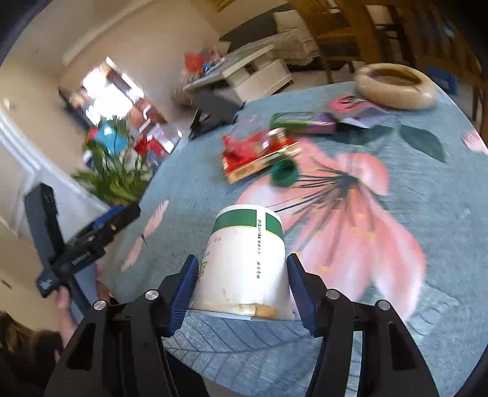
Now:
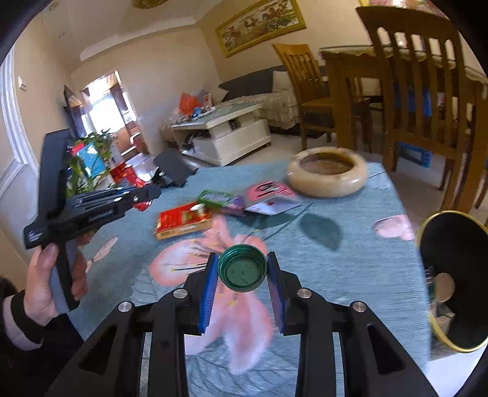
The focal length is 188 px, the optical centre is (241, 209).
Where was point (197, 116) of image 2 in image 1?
[208, 70]
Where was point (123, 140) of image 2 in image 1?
[136, 118]
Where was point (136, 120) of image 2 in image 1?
[144, 94]
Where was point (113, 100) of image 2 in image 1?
[114, 85]
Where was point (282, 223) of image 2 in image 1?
[381, 136]
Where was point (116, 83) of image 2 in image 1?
[110, 70]
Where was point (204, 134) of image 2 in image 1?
[221, 85]
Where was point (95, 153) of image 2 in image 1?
[112, 133]
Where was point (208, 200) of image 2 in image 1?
[285, 122]
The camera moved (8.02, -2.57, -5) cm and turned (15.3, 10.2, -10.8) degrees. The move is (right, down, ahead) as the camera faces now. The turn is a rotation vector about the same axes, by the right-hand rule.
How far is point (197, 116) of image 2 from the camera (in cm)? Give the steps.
In image 1: (208, 70)
Lens distortion: too large to triangulate
Depth by eye ≈ 167.9 cm
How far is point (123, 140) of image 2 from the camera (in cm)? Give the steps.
In image 1: (136, 118)
Lens distortion: too large to triangulate
Depth by eye ≈ 366.9 cm
